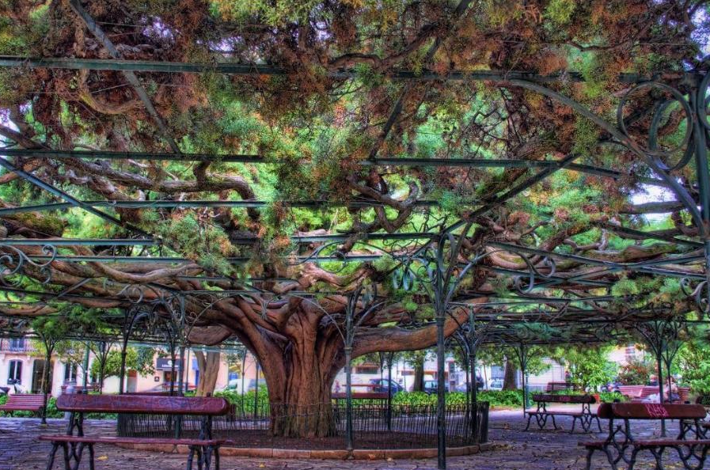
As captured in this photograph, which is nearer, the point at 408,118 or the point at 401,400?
the point at 408,118

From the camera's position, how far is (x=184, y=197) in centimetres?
778

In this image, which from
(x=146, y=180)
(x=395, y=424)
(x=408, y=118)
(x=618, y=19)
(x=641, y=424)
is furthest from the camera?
(x=641, y=424)

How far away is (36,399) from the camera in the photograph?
21841 mm

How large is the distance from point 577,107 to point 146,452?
9.74 m

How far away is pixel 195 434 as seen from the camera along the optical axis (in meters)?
13.5

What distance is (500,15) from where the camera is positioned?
361cm

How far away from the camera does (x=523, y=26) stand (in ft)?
12.8

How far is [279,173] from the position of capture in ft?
19.9

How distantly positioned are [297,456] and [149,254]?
3583 mm

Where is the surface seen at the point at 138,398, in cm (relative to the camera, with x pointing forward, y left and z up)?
(774, 220, -166)

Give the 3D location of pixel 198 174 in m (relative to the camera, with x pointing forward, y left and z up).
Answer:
(6.23, 1.30, 0.50)

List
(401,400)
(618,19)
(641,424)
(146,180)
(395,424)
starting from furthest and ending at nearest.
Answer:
(401,400)
(641,424)
(395,424)
(146,180)
(618,19)

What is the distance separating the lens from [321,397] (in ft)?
43.0

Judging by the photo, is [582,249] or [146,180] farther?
[582,249]

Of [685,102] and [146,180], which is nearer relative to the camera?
[685,102]

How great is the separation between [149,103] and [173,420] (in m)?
10.7

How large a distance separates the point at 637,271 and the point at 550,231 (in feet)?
7.13

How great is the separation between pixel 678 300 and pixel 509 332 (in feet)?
27.7

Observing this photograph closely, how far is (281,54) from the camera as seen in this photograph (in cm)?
404

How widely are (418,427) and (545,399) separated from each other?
545cm

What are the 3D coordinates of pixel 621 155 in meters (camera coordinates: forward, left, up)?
(5.67, -1.96, 0.59)

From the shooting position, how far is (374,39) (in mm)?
4098
